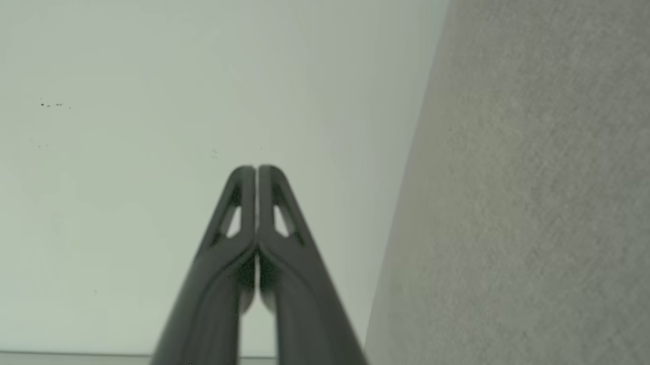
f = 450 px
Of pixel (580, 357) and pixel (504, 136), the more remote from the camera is pixel (504, 136).
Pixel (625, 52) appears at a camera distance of 0.179 meters.
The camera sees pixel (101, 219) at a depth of 0.617 meters.
